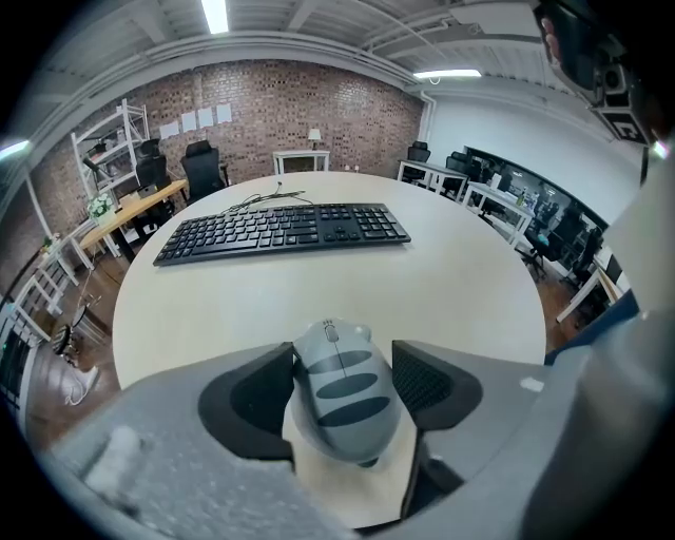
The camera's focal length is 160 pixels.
What's the distance from my viewpoint to the point at (257, 238)? Use mm. Roughly is fine. Use a full sentence.
From the lens, the point at (257, 238) is about 220 mm away.
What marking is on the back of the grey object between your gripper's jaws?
Dark grey oval stripes
Where along the depth axis is the point at (328, 388), counting from the camera? Use mm. Roughly is fine. Use a full sentence.
The depth at the point at (328, 388) is 61 mm.
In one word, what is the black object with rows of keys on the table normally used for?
Typing
Please identify which of the grey mouse at (344, 386) and the keyboard at (283, 227) is nearest the camera. Use a full sentence.
In this photo, of the grey mouse at (344, 386) and the keyboard at (283, 227), the one closer to the camera is the grey mouse.
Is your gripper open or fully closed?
Open, with the jaws apart
